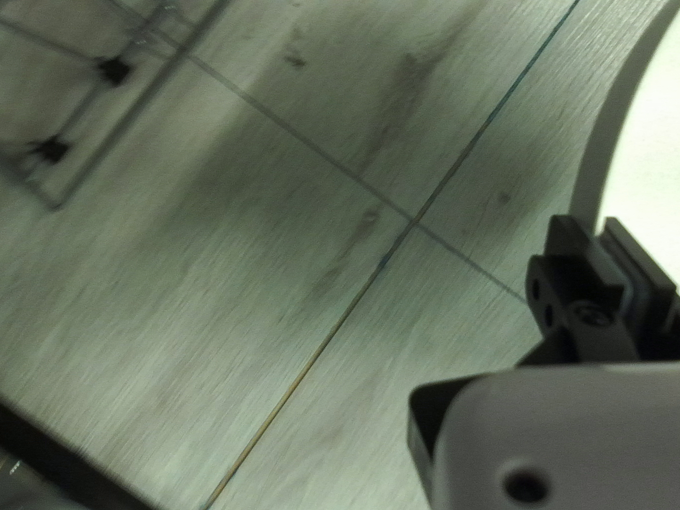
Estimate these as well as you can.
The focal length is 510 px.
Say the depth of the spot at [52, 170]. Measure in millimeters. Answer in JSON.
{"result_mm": 416}
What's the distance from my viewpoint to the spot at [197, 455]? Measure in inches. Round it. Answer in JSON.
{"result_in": 17}
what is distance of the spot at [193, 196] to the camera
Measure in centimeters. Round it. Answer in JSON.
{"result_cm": 40}
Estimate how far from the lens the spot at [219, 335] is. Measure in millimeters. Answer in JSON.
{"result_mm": 412}
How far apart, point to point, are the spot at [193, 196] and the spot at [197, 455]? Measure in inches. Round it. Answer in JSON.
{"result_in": 8}
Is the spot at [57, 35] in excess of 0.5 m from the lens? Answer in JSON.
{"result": false}
